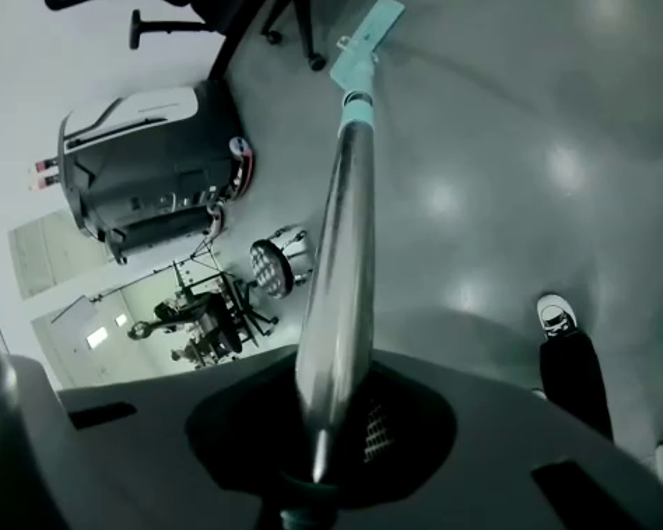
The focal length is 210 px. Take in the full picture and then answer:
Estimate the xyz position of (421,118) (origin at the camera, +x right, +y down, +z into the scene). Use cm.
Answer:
(28.2, -44.5, 52.9)

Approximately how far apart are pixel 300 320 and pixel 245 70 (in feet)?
5.65

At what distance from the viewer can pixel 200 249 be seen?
6.699 feet

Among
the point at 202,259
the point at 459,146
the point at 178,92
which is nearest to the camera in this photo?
the point at 459,146

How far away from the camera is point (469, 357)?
29.81 inches

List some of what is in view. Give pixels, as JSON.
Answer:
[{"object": "handle", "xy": [344, 216]}]

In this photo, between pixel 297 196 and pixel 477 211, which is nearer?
pixel 477 211

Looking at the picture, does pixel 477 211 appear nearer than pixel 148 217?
Yes

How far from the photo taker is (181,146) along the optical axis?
34.35 inches

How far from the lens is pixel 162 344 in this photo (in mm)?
4861

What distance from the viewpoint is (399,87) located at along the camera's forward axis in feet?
1.70

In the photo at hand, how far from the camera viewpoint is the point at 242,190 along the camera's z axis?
126.7cm

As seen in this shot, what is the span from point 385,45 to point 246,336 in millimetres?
3109

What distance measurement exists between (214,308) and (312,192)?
136.1cm

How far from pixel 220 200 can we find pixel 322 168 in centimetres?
94.8

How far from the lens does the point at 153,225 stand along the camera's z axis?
56.73 inches

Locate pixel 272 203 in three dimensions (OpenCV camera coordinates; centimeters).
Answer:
(-35.8, -36.5, 120.3)

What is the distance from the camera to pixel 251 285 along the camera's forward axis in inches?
72.47
